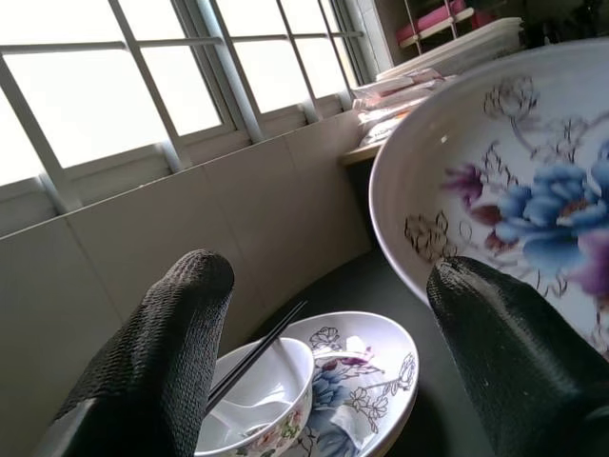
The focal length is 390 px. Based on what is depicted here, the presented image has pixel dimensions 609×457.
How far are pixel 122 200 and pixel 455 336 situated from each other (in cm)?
44.0

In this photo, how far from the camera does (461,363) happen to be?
8.7 cm

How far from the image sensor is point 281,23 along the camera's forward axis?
86.6 cm

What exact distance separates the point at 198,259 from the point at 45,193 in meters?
0.472

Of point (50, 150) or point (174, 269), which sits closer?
point (174, 269)

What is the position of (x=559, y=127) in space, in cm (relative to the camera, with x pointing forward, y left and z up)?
(18.6, -12.2, 4.8)

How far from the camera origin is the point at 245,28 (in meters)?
0.803

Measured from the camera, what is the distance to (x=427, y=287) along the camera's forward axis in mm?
105

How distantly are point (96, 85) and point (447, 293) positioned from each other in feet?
1.954

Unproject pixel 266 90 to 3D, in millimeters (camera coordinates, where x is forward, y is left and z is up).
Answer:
(822, 84, 290)

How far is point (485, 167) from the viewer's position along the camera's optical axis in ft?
0.638

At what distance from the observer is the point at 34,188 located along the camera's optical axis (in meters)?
0.454

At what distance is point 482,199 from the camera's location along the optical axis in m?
0.190

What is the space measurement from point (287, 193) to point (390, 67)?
2.242ft

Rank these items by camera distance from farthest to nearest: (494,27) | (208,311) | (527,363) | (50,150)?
(494,27) > (50,150) > (208,311) > (527,363)

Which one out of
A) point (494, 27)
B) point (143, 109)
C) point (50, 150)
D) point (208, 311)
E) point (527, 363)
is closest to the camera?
point (527, 363)

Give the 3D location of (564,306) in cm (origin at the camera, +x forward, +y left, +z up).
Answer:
(14.8, -9.9, -3.0)

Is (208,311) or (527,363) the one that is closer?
(527,363)

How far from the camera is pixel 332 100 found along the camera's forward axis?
97.8 cm

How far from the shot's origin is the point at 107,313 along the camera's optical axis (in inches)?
16.45

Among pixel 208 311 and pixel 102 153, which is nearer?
pixel 208 311

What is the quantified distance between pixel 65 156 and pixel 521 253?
0.528 m

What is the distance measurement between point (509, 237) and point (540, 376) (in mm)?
129
